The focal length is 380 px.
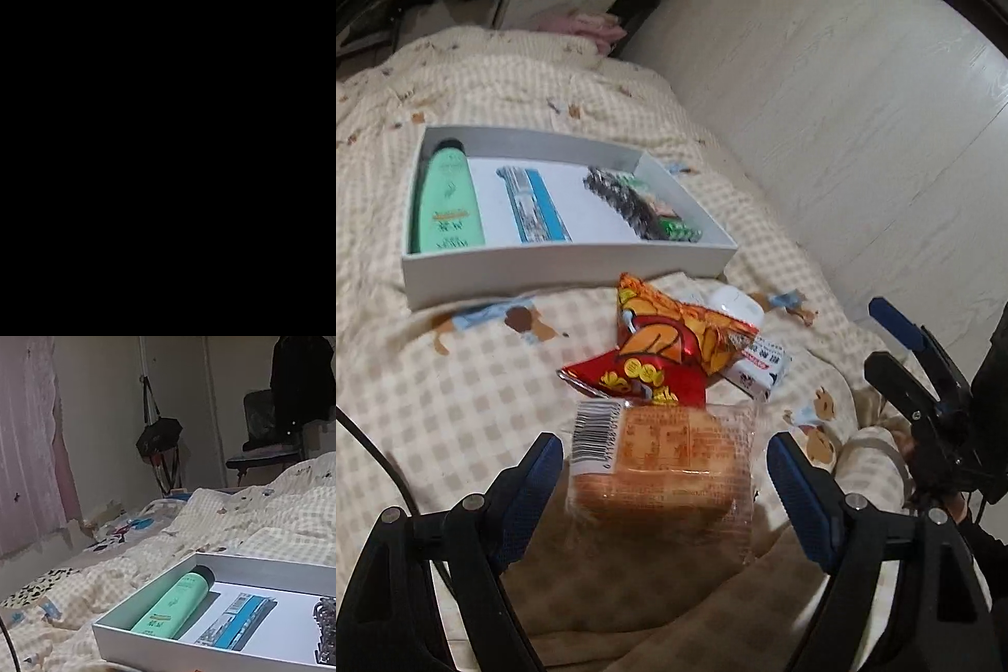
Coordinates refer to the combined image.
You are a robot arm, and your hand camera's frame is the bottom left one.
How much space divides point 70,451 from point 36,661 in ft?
5.296

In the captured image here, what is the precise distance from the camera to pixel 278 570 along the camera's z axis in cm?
41.8

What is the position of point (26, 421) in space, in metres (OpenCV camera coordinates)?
(-0.717, -0.433, 1.761)

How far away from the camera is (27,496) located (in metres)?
1.772

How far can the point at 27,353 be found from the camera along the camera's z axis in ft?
5.736

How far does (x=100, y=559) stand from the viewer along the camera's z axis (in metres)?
1.349

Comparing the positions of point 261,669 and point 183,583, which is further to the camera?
point 183,583

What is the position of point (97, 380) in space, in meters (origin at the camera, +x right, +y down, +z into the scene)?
(-0.463, -0.744, 2.167)

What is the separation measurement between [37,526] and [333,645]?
68.17 inches

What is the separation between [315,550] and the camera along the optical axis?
487mm

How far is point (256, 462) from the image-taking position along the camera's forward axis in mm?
2549

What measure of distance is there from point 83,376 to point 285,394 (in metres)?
1.301

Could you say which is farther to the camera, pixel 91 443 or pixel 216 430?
pixel 216 430

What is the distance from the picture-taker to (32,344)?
1766mm

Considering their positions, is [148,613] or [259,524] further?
[259,524]

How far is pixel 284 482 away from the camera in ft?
4.188

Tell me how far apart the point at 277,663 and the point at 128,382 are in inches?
92.35

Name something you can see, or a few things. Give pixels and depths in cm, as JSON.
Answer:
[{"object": "white box", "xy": [246, 665], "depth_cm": 24.2}]
